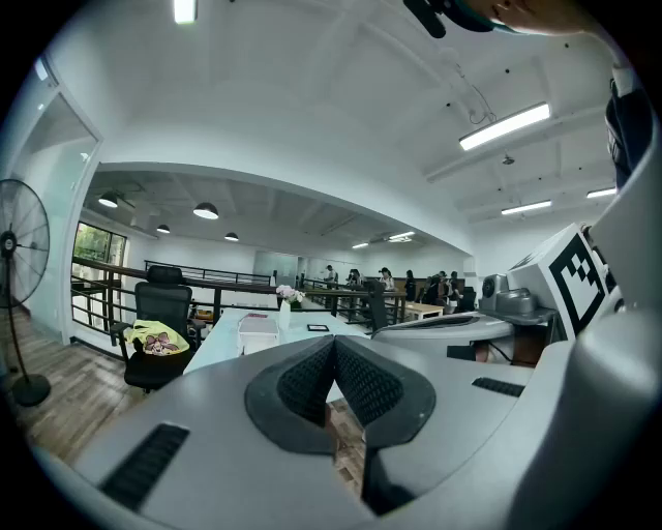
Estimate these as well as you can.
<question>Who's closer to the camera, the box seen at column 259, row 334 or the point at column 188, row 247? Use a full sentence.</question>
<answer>Of the box seen at column 259, row 334 and the point at column 188, row 247, the one in front from the camera's view is the box seen at column 259, row 334.</answer>
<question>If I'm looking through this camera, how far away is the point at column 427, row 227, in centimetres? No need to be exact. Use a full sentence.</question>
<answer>Looking through the camera, the point at column 427, row 227 is about 284cm away.</answer>
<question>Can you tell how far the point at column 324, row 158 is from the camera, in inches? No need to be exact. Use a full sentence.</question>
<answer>The point at column 324, row 158 has a depth from the camera of 77in.</answer>
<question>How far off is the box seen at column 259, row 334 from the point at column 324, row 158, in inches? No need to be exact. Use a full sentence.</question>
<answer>The vector from the point at column 324, row 158 to the box seen at column 259, row 334 has a length of 88in.</answer>
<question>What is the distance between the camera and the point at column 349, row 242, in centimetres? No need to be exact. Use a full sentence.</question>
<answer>The camera is separated from the point at column 349, row 242 by 647cm.</answer>
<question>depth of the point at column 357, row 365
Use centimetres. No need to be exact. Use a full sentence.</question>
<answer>Relative to the camera, the point at column 357, row 365 sits at a depth of 8cm.</answer>
